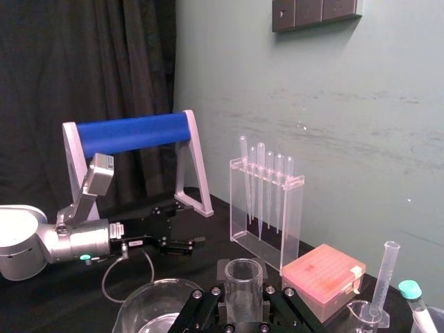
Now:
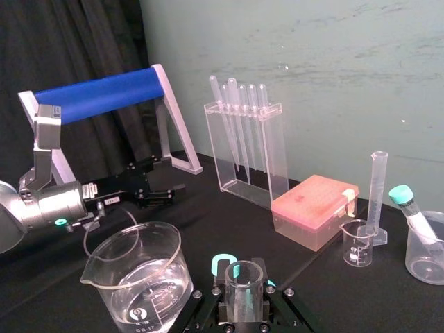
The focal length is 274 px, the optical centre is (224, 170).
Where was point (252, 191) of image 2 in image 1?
[261, 246]
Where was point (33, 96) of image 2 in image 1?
[75, 127]
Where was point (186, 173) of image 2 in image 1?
[197, 214]
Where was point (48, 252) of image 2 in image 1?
[58, 277]
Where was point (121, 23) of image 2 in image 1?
[158, 62]
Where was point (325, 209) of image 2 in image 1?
[334, 285]
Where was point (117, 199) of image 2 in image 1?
[140, 242]
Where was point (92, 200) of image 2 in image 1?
[118, 241]
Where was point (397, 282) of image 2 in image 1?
out of view
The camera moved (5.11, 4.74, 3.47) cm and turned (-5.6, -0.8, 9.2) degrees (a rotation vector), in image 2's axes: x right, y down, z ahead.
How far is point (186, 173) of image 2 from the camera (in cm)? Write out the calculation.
Same point in image 1: (197, 214)
Lens distortion: small
Corrected for the turn = (197, 214) rotated by (5.6, 0.8, -9.2) degrees = (206, 190)
Parallax in x = 206 - 186 = 20 px
Pixels from centre = 206 - 224 = -18 px
Depth = (focal length * move right - pixels from centre * move ahead) / parallax = (274 * 5.11 - (-18) * 3.47) / 20 = (1400.14 - (-62.46)) / 20 = 1462.6 / 20 = 73.1 cm
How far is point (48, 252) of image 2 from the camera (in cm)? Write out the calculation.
Same point in image 1: (58, 277)
Lens distortion: small
Corrected for the turn = (58, 277) rotated by (5.6, 0.8, -9.2) degrees = (85, 270)
Parallax in x = 85 - 48 = 37 px
Pixels from centre = 85 - 224 = -139 px
Depth = (focal length * move right - pixels from centre * move ahead) / parallax = (274 * 5.11 - (-139) * 3.47) / 37 = (1400.14 - (-482.33)) / 37 = 1882.47 / 37 = 50.9 cm
